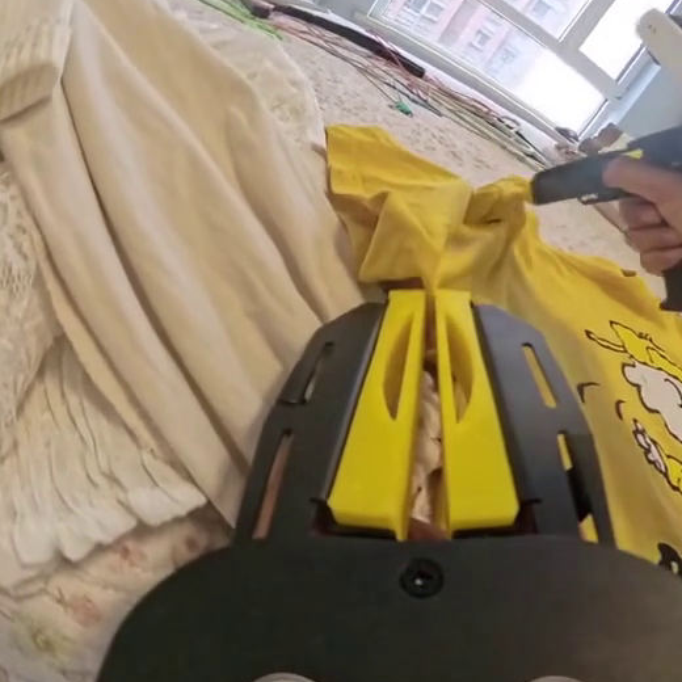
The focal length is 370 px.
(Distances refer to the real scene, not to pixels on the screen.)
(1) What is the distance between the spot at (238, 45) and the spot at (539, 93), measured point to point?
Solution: 273.8 centimetres.
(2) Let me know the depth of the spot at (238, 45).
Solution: 18.8 centimetres.
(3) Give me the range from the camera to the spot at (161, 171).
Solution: 11.0 centimetres.
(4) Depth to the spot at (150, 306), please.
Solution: 9.6 centimetres.
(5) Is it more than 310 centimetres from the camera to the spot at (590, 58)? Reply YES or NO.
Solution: NO.
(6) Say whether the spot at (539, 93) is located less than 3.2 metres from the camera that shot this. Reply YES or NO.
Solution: YES.
